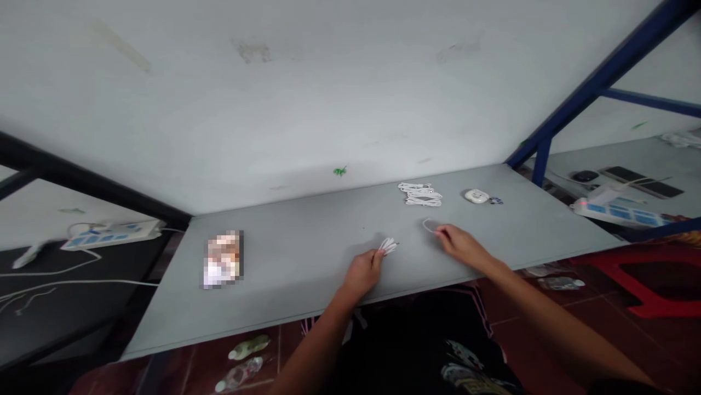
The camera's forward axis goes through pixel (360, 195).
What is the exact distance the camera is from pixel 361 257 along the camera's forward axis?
36.6 cm

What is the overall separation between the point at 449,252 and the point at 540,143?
0.555 metres

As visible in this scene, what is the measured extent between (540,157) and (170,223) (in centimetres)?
120.9

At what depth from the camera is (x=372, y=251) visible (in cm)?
38.3

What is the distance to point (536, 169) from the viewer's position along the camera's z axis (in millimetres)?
578

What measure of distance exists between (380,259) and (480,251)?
0.195 meters

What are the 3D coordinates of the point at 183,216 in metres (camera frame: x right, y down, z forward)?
(-0.554, 0.088, 0.548)

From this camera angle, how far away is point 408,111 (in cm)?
50.1

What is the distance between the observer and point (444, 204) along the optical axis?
32.26 inches

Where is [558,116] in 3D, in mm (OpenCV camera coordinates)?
(539, -287, 477)

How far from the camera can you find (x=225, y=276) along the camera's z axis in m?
0.429

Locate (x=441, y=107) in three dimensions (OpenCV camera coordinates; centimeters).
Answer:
(23.6, -34.0, 51.2)

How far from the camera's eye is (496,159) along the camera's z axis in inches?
23.87

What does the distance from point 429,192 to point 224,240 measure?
61.4 centimetres

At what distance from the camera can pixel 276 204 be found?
1.748ft

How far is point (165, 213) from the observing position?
1.708 feet

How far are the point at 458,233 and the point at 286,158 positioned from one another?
492 mm

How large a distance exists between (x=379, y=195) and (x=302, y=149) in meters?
0.288
